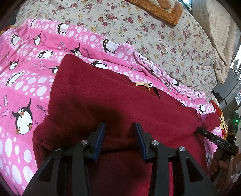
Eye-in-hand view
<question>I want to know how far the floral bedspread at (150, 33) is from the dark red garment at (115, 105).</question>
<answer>36.0 centimeters.</answer>
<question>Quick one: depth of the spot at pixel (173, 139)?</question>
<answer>14.5 centimeters.</answer>
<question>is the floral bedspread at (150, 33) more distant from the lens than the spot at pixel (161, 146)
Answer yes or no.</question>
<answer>Yes.</answer>
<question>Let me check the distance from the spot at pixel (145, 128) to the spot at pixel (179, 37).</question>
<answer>47.8 centimeters.</answer>
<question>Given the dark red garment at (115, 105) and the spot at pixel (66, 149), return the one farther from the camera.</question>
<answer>The dark red garment at (115, 105).</answer>
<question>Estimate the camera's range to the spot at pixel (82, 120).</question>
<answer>9.7 centimeters.</answer>
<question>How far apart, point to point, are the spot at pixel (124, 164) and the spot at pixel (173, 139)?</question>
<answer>11.1 centimeters.</answer>
